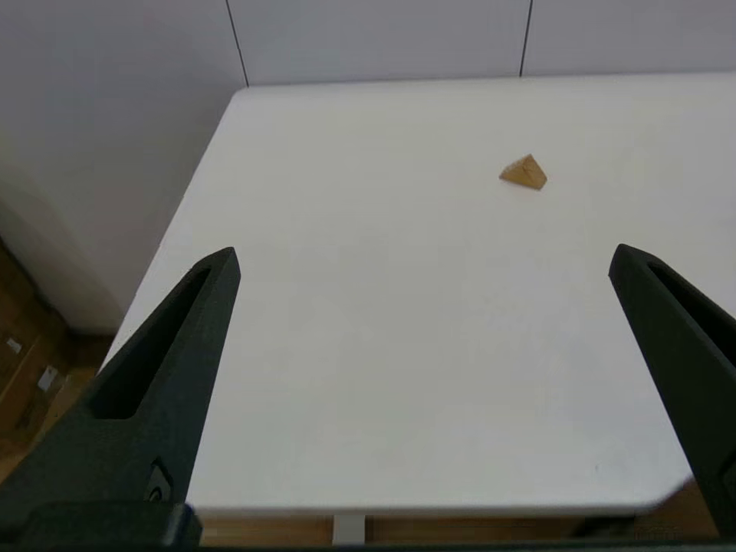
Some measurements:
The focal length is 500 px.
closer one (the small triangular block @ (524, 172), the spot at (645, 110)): small triangular block @ (524, 172)
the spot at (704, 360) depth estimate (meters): 0.08
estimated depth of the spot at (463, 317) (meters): 0.41
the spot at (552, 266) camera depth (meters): 0.44
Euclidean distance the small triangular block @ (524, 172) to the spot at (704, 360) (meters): 0.47
